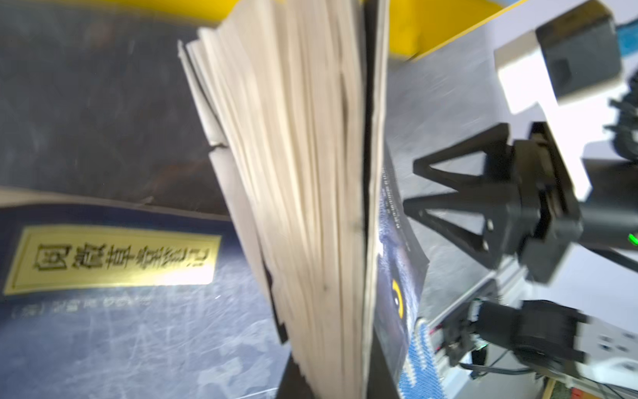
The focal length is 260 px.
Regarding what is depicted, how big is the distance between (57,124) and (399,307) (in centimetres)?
24.4

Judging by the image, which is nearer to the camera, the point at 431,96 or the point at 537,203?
the point at 537,203

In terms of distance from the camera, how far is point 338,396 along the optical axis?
6.4cm

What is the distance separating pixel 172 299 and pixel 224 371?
0.07m

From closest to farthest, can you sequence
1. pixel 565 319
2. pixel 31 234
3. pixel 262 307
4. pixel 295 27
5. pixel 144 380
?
pixel 295 27 → pixel 31 234 → pixel 144 380 → pixel 262 307 → pixel 565 319

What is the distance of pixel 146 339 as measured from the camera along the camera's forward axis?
16.2 centimetres

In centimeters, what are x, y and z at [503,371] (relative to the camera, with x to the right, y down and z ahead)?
(35.4, 30.6, 49.5)

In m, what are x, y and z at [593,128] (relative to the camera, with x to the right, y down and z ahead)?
(0.146, -0.035, 0.131)

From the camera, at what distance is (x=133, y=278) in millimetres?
155

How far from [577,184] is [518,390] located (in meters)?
0.64

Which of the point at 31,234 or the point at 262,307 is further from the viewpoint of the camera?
the point at 262,307

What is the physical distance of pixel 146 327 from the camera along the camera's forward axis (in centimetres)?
16.1

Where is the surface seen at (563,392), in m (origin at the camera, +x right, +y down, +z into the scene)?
(0.618, 0.455, 0.649)

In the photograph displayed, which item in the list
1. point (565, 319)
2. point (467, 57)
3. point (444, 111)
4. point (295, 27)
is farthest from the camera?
point (467, 57)

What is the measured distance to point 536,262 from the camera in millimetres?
159

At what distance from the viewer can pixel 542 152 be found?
0.17 meters

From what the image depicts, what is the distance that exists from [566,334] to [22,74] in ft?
1.94

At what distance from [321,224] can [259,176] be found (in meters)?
0.02

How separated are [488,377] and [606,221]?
0.47 meters

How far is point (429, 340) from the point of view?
0.39 meters

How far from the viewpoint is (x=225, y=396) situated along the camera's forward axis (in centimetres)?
19.3

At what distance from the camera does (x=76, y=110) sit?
0.590 ft

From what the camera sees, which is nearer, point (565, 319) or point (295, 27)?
point (295, 27)
